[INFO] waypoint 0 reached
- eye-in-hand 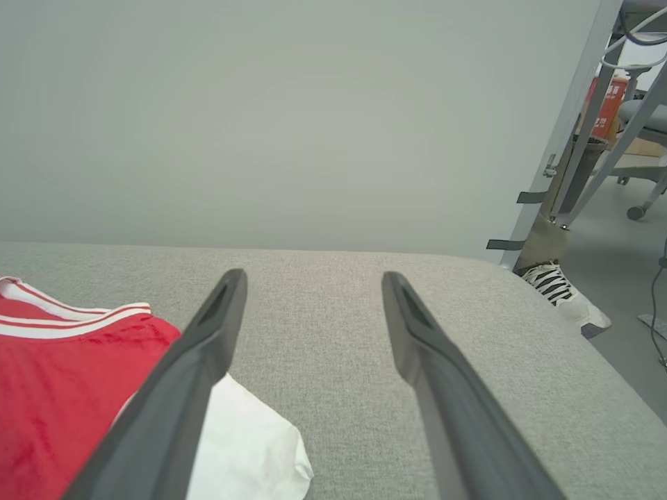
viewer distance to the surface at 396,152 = 54.8 cm
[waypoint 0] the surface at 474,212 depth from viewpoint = 61.3 cm
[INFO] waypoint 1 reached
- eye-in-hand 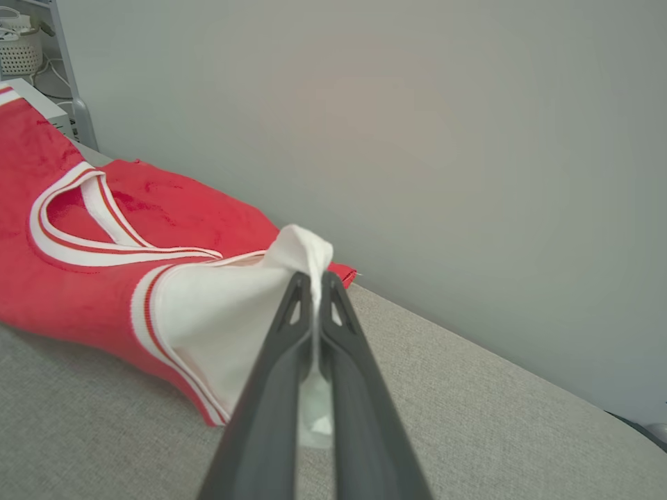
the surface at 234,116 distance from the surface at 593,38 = 41.9 cm
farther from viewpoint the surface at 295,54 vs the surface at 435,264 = The surface at 435,264
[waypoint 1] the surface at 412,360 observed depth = 29.5 cm
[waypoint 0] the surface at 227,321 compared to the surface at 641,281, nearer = The surface at 227,321
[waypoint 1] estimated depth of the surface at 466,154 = 40.1 cm
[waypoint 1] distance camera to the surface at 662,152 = 33.0 cm
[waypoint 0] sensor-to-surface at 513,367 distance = 29.1 cm
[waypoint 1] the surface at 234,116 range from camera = 49.5 cm
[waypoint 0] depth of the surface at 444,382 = 7.3 cm
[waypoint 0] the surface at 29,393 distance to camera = 20.2 cm
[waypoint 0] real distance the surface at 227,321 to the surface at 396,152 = 50.9 cm
